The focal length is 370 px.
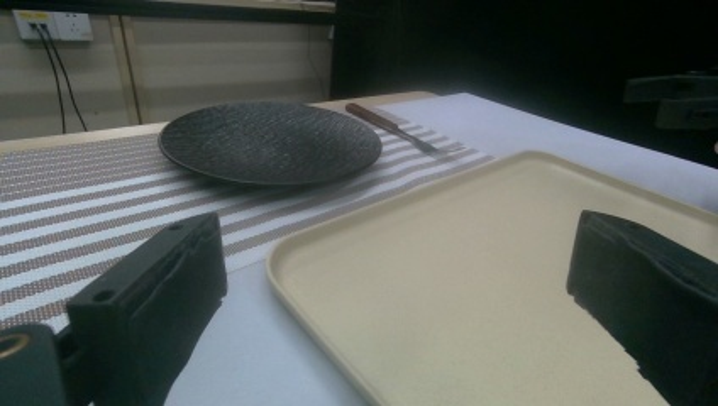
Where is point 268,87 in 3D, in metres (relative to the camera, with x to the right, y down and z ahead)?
(-0.416, -0.533, 1.679)

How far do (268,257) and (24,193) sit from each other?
0.202m

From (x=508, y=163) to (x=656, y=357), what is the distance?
36.9cm

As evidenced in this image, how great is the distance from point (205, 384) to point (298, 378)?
4.1 centimetres

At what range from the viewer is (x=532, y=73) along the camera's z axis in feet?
3.026

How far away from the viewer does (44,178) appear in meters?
0.290

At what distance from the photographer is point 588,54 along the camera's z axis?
31.77 inches

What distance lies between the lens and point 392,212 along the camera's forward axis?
0.301m

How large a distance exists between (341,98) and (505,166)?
4.729 feet

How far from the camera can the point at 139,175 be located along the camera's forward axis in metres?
0.312

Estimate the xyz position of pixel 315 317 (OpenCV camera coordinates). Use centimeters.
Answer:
(-2.4, 6.2, 20.1)

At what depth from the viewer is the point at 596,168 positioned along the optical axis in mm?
453

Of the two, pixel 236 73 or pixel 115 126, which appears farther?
pixel 236 73

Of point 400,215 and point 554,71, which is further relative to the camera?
point 554,71

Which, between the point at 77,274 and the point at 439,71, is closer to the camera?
the point at 77,274

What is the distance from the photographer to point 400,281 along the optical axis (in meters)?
0.233

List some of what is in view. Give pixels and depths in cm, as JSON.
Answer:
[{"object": "tray", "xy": [473, 279], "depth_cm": 24.3}]

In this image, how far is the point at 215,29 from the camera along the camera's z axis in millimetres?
1419
